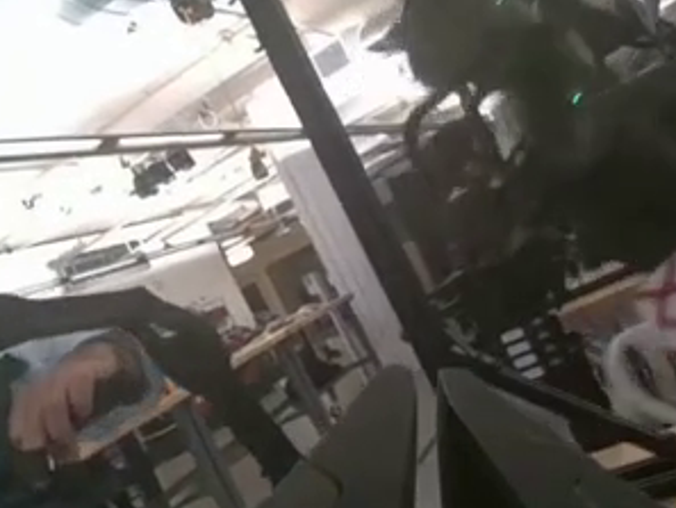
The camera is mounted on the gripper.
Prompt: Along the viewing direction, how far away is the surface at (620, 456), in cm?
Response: 83.2

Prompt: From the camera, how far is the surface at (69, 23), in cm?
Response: 327.9

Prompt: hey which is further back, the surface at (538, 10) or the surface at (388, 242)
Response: surface at (388, 242)

